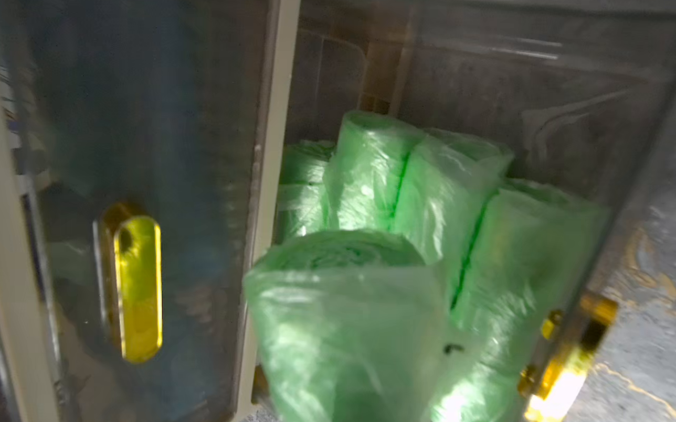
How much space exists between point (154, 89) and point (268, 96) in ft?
0.113

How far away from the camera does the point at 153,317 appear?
118mm

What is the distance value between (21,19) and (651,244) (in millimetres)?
195

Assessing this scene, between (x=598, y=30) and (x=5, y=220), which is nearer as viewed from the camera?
(x=5, y=220)

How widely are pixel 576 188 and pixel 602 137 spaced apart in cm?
2.0

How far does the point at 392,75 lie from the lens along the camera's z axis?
0.614 feet

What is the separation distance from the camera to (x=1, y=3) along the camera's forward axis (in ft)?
0.264

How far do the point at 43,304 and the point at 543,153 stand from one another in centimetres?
17.8

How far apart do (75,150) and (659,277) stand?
192 millimetres

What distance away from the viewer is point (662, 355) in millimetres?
123

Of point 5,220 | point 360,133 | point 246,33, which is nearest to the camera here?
point 5,220

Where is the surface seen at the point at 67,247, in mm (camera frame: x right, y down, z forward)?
(-73, 10, 100)

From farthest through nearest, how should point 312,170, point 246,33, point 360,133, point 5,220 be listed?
point 312,170 → point 360,133 → point 246,33 → point 5,220

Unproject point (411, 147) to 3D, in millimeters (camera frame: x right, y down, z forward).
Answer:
(30, -23, 142)

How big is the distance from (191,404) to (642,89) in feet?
0.699

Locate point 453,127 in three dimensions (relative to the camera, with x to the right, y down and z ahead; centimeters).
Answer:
(5.6, -3.7, 17.1)

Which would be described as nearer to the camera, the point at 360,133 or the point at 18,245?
the point at 18,245

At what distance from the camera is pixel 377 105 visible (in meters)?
0.193

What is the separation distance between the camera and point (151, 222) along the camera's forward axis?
0.109 metres

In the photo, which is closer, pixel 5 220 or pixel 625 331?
pixel 5 220

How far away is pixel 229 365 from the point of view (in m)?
0.163

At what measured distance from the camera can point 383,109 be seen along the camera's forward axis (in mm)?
191

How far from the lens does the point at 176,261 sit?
0.126 metres
